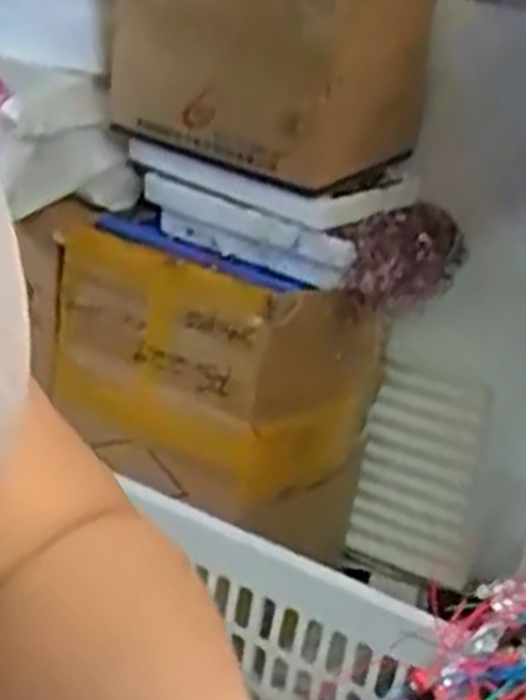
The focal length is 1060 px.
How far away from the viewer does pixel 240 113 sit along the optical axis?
1486mm

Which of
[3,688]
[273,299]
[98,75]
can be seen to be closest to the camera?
[3,688]

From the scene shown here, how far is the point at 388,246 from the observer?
4.961ft

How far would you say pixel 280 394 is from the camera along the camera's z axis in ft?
4.557

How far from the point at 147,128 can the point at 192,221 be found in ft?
0.481

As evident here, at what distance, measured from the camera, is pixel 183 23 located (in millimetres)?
1541

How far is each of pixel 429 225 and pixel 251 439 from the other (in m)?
0.460

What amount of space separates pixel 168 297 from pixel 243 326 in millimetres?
153

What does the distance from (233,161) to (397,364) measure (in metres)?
0.469

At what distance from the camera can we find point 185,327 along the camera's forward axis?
4.822 feet

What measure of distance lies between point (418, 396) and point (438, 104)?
460 millimetres

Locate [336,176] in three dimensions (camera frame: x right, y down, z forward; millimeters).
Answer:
(104, -244, 1542)

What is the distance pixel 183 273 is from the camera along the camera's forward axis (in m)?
1.512

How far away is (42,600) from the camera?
0.263 m

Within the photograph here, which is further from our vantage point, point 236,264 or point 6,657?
point 236,264

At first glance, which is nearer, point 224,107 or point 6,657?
point 6,657

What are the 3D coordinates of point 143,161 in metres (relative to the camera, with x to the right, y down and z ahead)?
(-0.175, -0.274, 1.605)

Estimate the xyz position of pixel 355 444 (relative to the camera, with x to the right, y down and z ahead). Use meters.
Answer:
(0.147, 0.149, 1.678)

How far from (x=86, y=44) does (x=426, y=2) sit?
0.504 metres

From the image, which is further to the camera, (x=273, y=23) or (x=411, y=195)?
(x=411, y=195)

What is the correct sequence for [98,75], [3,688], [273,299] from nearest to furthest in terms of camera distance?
[3,688] < [273,299] < [98,75]

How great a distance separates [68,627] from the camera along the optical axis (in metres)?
0.253

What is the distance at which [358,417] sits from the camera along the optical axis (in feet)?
5.374
